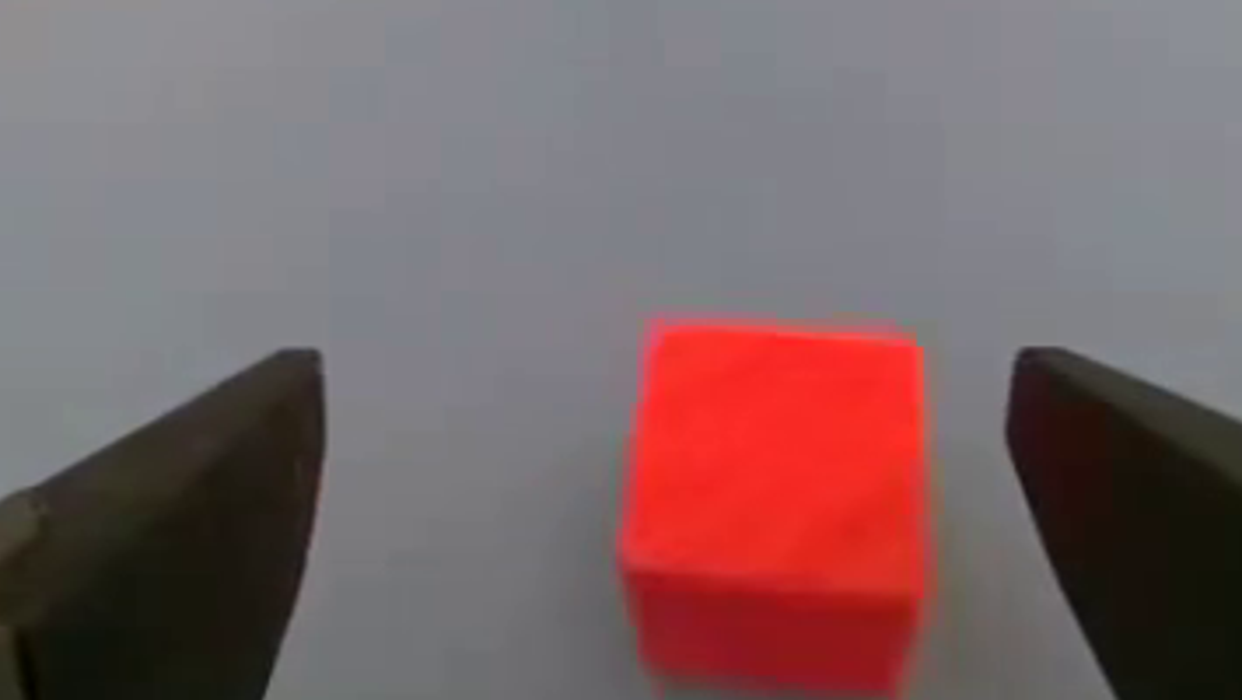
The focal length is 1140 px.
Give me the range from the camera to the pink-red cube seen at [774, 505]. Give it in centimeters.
approx. 11 cm
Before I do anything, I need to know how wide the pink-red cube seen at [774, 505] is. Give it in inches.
approx. 1 in
